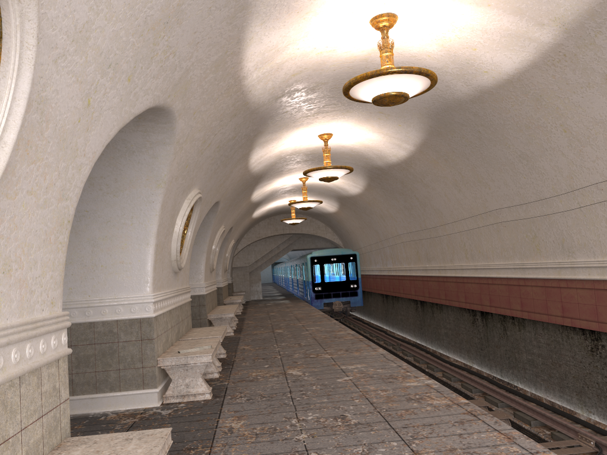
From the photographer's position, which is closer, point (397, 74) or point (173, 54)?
point (173, 54)

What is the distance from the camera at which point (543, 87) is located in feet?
20.2

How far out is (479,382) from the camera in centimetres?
925

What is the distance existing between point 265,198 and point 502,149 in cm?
1029

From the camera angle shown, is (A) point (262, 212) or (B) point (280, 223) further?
(B) point (280, 223)

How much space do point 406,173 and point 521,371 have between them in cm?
469

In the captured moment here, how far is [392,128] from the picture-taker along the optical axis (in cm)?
958

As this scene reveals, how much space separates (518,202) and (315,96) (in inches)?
143

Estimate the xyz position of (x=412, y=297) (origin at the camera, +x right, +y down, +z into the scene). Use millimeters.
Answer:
(3132, 2005, 15136)

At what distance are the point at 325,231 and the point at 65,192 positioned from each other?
21.9 metres

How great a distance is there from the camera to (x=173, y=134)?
513 centimetres

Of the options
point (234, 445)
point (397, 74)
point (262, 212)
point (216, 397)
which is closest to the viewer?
point (234, 445)

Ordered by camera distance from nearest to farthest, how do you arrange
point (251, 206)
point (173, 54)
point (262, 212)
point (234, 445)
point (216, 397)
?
point (173, 54) < point (234, 445) < point (216, 397) < point (251, 206) < point (262, 212)

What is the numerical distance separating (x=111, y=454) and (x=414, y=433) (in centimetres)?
247

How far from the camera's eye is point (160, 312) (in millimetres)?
6163

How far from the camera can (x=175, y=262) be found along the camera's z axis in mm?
7174

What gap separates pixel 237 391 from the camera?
6217 mm

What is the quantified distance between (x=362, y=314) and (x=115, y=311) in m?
18.1

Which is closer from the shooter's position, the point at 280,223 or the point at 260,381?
the point at 260,381

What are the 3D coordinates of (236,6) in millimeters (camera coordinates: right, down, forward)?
(-529, -1737, 4135)

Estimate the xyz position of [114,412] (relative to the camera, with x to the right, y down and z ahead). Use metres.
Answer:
(-2.02, 1.98, 5.62)

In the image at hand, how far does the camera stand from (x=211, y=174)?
26.6 feet

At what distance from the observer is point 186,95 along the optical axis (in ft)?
15.5
